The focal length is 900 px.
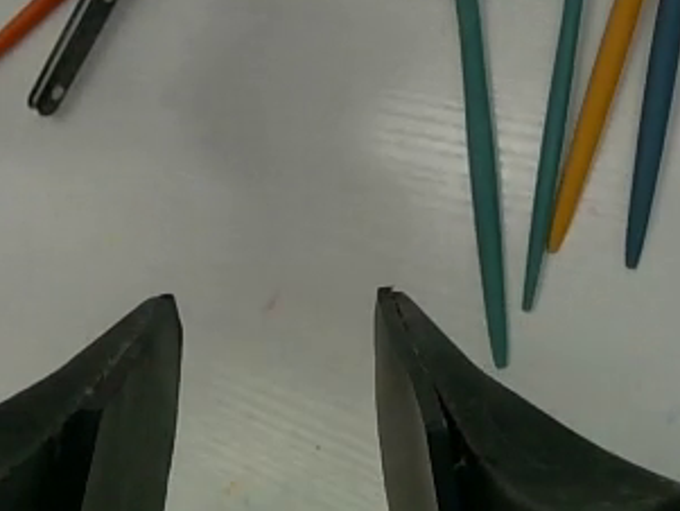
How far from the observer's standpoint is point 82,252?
0.356 meters

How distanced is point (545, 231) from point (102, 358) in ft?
0.652

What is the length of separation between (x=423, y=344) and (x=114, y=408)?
4.1 cm

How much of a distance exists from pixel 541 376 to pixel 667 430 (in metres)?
0.040

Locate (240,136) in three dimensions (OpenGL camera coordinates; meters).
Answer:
(-0.037, 0.045, -0.332)

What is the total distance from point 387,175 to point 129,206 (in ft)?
0.351

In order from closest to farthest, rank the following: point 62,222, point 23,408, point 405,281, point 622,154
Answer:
1. point 23,408
2. point 622,154
3. point 405,281
4. point 62,222

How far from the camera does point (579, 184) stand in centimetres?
28.2

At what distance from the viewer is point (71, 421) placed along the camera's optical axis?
9.2cm

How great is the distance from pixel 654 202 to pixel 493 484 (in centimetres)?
22.3

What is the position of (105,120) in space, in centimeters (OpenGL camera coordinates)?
(-9.5, 5.5, -35.6)

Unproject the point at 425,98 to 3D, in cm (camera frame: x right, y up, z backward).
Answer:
(2.9, 5.4, -30.5)

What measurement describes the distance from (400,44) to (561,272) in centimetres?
9.6

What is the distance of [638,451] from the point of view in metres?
0.275

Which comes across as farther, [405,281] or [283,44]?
[283,44]

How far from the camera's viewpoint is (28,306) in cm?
36.4

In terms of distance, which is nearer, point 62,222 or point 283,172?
point 283,172

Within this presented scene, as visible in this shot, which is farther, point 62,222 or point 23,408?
point 62,222

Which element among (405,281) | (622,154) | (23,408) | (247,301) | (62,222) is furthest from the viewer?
(62,222)

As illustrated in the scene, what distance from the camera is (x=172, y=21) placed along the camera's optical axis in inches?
13.66

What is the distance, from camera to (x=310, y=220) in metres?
0.319

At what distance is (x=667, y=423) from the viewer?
0.891ft

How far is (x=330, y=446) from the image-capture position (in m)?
0.311
